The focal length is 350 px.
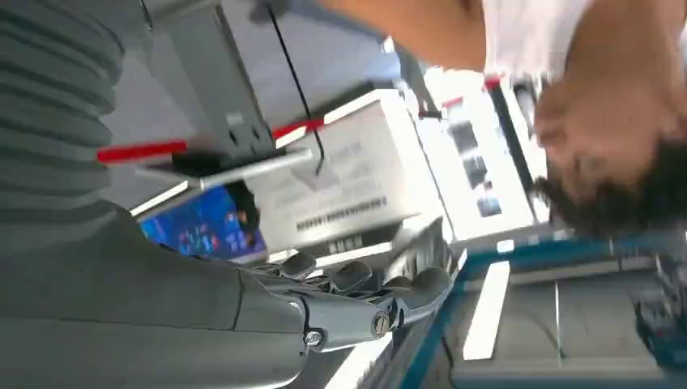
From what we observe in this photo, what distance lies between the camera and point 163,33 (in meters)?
1.039

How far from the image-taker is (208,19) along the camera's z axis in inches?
45.62

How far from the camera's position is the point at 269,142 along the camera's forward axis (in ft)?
3.884
